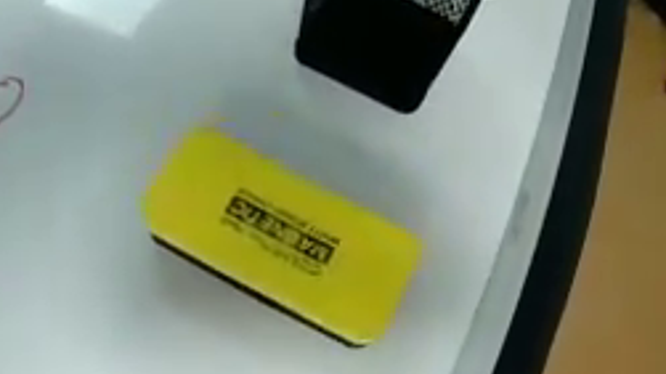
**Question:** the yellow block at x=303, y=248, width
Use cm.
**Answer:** Close to 5.2 cm.

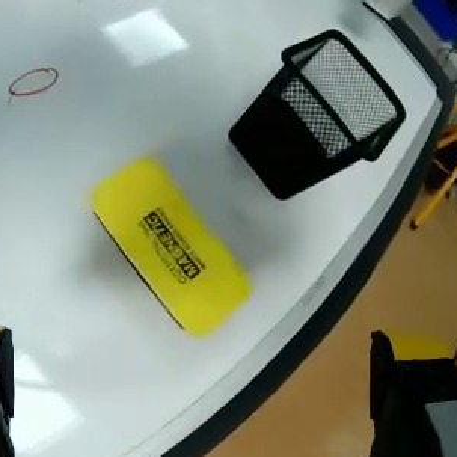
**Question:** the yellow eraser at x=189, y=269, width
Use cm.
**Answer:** Close to 4.9 cm.

